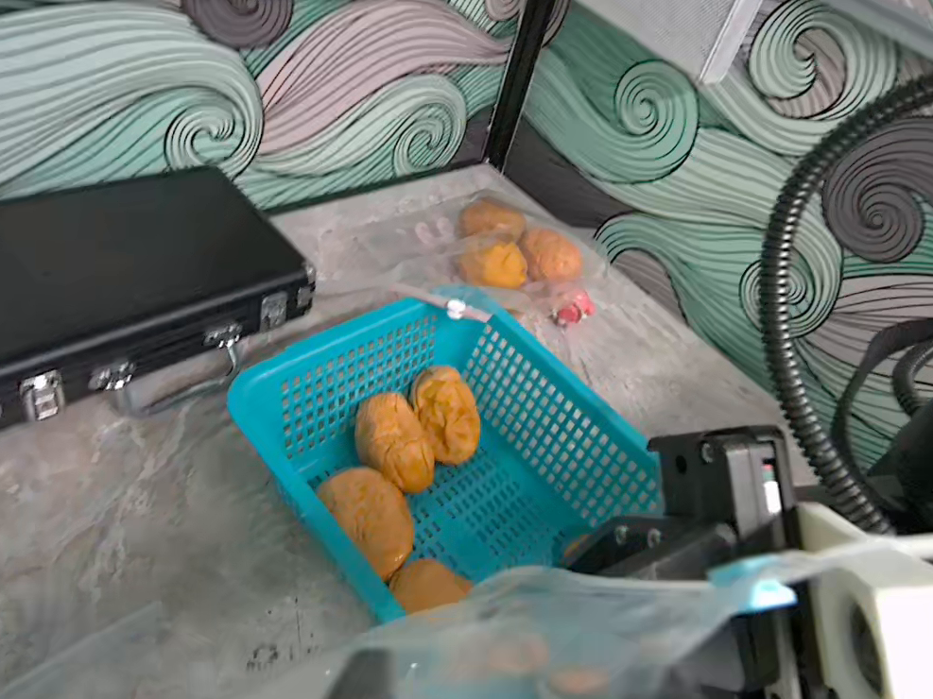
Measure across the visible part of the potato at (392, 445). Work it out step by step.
Actual span ≈ 8.5 cm
Opposite edges: (367, 399), (418, 491)
Apparent span = sqrt((418 - 367)^2 + (491 - 399)^2) = 105 px
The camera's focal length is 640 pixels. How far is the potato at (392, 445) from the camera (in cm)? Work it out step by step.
Distance = focal length * actual span / apparent span = 640 * 8.5 / 105 = 51.8 cm
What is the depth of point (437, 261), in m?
0.76
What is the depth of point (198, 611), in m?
0.45
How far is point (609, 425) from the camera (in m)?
0.55
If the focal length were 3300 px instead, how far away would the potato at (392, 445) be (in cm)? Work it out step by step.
Distance = focal length * actual span / apparent span = 3300 * 8.5 / 105 = 267.1 cm
